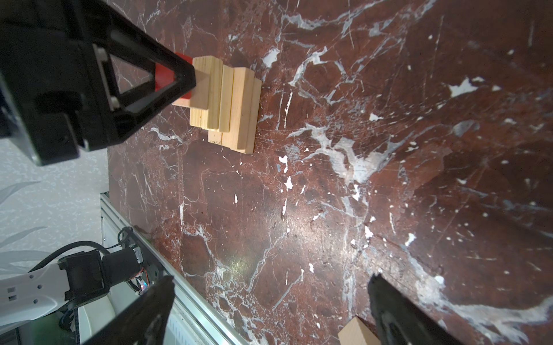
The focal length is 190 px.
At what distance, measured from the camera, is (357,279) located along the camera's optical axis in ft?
0.560

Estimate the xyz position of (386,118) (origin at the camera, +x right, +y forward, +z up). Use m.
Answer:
(0.089, 0.147, 0.039)

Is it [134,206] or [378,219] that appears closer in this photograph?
[378,219]

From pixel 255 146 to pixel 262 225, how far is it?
87mm

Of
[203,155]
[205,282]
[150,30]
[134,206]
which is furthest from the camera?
[134,206]

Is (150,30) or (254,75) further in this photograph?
(150,30)

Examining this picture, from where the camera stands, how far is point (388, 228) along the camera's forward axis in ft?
0.502

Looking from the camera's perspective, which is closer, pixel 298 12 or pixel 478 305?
pixel 478 305

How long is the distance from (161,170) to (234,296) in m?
0.249

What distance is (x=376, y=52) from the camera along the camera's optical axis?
147mm

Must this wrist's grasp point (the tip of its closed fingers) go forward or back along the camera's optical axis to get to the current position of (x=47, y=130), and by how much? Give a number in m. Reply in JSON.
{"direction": "back", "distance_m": 0.017}

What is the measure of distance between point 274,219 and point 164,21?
347 mm

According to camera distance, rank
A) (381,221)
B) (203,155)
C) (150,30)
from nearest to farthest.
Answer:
(381,221) < (203,155) < (150,30)

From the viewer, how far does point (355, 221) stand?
6.57 inches

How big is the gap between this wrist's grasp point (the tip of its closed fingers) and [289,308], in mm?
156

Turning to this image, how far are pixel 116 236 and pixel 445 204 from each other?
0.735 meters

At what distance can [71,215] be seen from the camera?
592 mm

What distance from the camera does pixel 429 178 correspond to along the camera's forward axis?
13.5 centimetres

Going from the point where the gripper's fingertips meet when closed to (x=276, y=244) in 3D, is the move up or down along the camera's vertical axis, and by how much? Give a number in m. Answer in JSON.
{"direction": "down", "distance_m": 0.025}

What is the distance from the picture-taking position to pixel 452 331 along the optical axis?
5.31 inches

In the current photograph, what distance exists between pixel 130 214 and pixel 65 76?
1.627ft

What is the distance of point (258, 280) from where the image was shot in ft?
0.795

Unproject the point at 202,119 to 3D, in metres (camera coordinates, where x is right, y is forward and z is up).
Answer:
(-0.064, 0.186, 0.049)

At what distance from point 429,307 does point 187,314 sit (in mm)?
373

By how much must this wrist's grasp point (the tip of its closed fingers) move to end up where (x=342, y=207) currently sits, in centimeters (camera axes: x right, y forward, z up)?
(6.6, 7.8, 2.2)

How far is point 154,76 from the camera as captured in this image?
0.530ft

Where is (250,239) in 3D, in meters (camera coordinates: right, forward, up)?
(-0.024, 0.245, -0.077)
